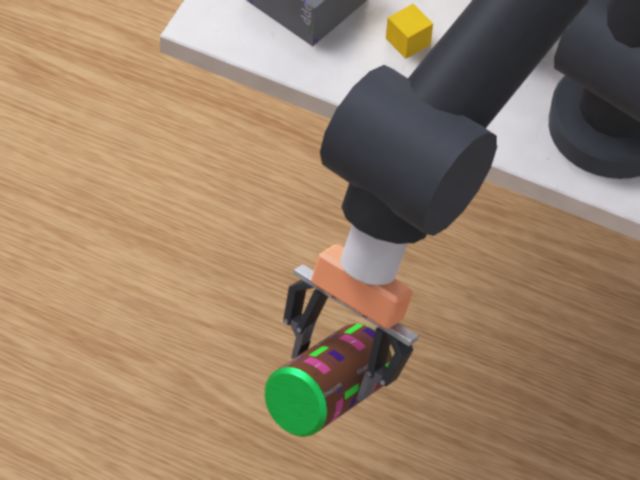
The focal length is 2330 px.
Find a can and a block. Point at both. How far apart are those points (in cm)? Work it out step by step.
Can: pixel (321, 381), depth ≈ 204.8 cm
Block: pixel (409, 30), depth ≈ 242.2 cm
Difference across the image ≈ 35.4 cm
Depth difference = 242.2 - 204.8 = 37.4 cm
Total distance = √(difference across the image² + depth difference²) = √(35.4² + 37.4²) = 51.5 cm
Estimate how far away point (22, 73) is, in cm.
333.4
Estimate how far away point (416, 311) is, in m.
3.124
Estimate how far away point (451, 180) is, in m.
1.936
